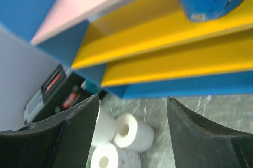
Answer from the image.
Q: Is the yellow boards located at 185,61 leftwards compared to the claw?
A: No.
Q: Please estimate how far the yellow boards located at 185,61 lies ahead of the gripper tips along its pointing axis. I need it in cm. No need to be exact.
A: I'd say 24 cm.
